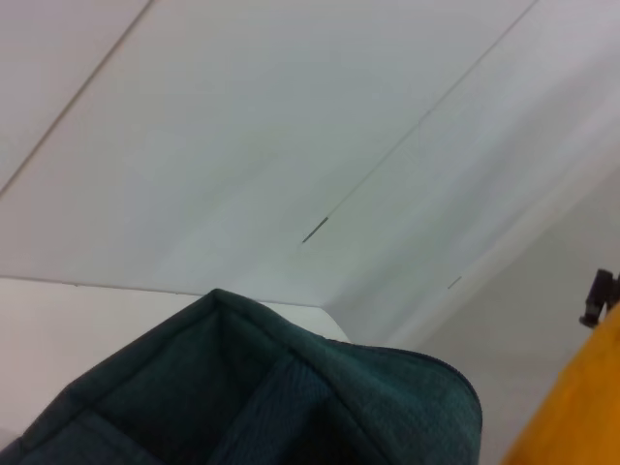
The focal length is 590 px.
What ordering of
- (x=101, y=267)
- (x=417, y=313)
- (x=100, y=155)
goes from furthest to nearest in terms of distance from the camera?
1. (x=417, y=313)
2. (x=101, y=267)
3. (x=100, y=155)

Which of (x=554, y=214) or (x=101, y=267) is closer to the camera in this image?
(x=101, y=267)

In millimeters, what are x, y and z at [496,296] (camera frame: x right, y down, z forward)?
(540, 173, 1664)

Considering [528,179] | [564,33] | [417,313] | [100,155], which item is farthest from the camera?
[417,313]

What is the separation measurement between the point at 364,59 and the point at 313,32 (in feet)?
0.264

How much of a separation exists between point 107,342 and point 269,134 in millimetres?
219

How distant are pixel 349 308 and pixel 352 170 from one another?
43.1cm

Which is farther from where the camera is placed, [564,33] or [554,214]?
[554,214]

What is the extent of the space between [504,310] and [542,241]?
8.54 inches

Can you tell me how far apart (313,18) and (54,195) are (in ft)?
0.735

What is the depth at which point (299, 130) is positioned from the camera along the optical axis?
53.2 centimetres

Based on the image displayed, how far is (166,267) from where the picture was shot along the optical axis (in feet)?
1.873

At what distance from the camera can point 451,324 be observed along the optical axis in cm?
170.0

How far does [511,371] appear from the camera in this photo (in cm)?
161.9

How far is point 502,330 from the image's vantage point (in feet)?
5.396

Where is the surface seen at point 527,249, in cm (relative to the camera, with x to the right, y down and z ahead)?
(61.8, 3.9, 164.3)

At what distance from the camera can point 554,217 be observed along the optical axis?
5.128 ft

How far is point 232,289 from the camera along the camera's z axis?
2.273 ft

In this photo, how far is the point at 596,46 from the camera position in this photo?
0.822 meters

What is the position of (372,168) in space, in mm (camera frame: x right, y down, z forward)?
(79, -77, 677)

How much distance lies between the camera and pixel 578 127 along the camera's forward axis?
106.8 cm

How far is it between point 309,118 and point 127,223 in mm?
182

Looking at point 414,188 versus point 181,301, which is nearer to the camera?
point 181,301
